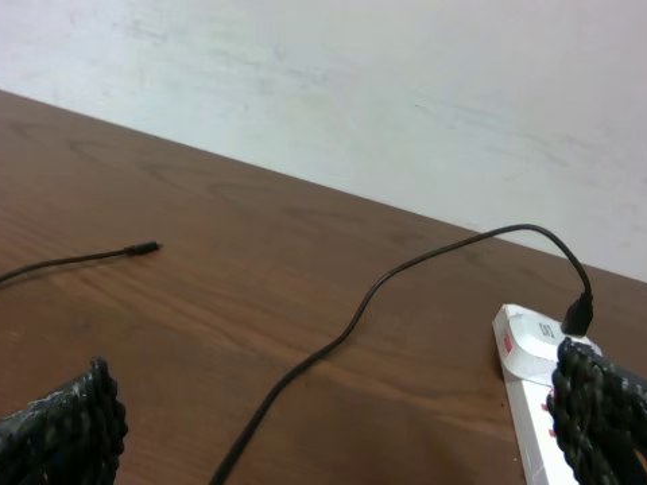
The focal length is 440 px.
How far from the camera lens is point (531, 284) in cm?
51.0

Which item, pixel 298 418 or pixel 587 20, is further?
pixel 587 20

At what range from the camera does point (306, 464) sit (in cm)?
26.1

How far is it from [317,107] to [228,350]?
14.53 inches

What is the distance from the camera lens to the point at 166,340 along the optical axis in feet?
1.053

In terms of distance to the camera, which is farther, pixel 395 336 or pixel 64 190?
pixel 64 190

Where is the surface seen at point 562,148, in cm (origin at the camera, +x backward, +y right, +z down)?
(-54.0, 29.8, -11.7)

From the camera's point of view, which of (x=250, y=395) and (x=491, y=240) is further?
(x=491, y=240)

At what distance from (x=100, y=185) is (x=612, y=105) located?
601 mm

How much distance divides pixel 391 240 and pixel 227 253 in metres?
0.204

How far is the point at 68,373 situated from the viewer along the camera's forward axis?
0.279 metres

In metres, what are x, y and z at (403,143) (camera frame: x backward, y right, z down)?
(-0.577, 0.106, -0.131)

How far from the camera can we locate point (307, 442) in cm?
27.3

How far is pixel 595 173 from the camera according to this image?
54.6cm

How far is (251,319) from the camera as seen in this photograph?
35.8 cm

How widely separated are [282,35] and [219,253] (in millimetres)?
302

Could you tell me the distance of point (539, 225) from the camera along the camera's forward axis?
1.937ft

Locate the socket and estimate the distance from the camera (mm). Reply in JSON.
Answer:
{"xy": [531, 403], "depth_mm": 310}
